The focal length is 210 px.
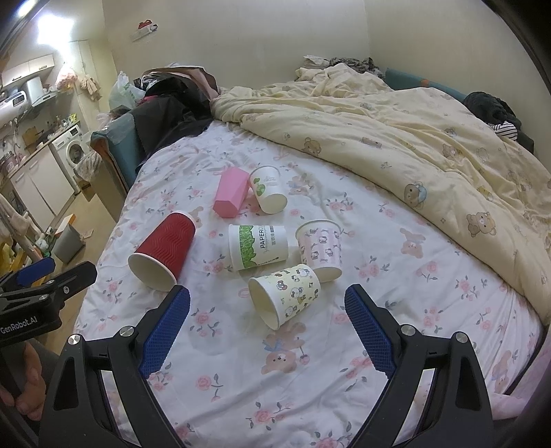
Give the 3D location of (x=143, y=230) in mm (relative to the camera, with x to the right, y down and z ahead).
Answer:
(-268, 2, 405)

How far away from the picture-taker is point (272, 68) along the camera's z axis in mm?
1239

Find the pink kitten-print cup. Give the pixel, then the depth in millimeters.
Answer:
[320,248], 272 millimeters

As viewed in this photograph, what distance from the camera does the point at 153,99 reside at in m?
0.722

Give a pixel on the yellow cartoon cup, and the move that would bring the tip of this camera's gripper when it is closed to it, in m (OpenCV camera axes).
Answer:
[286,296], offset (0.020, 0.038, 0.096)

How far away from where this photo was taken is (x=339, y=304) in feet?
0.862

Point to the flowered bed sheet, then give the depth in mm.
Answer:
(430, 276), 249 mm

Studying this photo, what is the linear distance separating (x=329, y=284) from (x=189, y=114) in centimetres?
112.0

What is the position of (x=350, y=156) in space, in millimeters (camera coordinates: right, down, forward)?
(187, -164, 432)

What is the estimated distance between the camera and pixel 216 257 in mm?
350

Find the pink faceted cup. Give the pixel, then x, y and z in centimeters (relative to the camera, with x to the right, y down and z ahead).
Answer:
(231, 193), at (-6.9, -6.9, 39.8)

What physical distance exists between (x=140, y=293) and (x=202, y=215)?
0.203 metres

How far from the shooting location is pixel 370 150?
41.2 cm

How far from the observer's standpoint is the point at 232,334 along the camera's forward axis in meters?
0.254

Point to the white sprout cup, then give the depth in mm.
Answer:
(269,193), 384 mm

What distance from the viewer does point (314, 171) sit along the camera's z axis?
0.474 m

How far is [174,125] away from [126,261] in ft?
2.697

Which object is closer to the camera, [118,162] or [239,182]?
[239,182]

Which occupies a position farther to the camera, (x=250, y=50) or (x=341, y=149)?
(x=250, y=50)

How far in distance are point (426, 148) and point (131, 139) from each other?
2.898 ft

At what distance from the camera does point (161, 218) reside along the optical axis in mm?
428

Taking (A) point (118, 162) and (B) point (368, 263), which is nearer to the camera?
(B) point (368, 263)

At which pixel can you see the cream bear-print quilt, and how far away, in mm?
(413, 138), 449 mm
